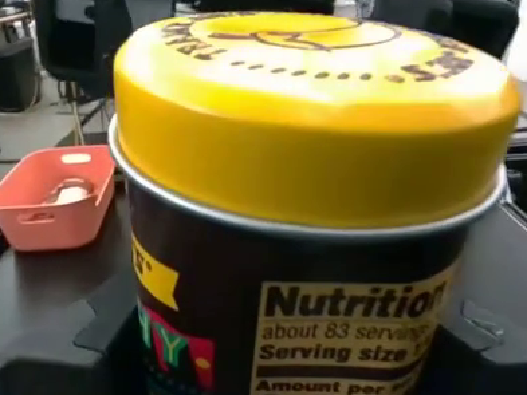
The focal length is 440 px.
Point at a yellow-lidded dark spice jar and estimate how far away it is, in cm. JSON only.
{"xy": [311, 129], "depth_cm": 4.4}
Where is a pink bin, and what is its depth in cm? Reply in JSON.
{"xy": [43, 225], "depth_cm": 56.5}
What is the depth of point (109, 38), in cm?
16.2
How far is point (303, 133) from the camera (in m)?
0.044
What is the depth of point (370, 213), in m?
0.048
